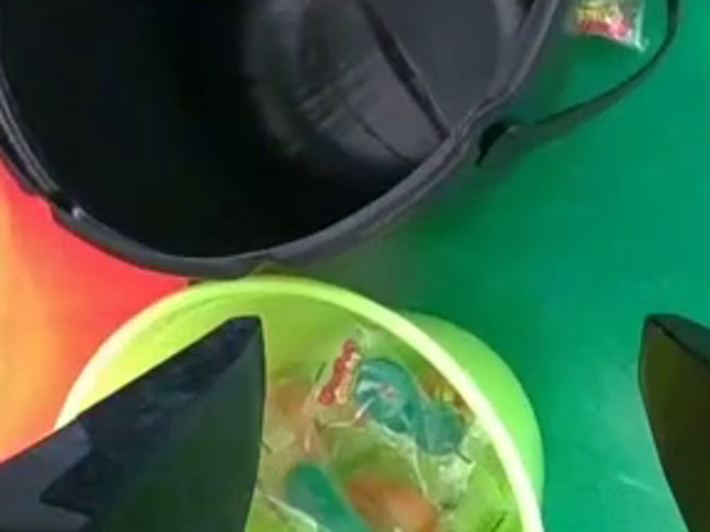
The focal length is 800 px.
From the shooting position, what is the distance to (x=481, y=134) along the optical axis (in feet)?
0.576

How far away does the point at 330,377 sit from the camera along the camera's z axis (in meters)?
0.305

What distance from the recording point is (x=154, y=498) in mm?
70

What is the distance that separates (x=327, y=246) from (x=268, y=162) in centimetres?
14.3

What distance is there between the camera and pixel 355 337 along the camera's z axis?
0.302 meters

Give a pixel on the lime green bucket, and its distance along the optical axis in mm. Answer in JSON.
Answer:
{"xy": [377, 483], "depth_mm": 299}

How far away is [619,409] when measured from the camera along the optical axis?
0.293 m

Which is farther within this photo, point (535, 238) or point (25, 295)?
point (535, 238)

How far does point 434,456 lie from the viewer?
29.4 cm

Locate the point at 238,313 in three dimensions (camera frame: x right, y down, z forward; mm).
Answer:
(-34, 13, 239)

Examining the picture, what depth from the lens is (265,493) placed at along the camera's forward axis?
1.024 ft

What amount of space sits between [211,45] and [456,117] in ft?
0.336

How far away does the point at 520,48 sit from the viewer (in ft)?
0.555

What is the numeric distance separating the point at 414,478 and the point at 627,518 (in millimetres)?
78

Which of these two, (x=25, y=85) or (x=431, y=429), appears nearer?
(x=25, y=85)

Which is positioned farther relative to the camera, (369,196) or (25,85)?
(369,196)

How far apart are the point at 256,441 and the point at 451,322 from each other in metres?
0.219

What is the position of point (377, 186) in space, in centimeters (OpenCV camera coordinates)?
(0.9, -3.1, 31.3)
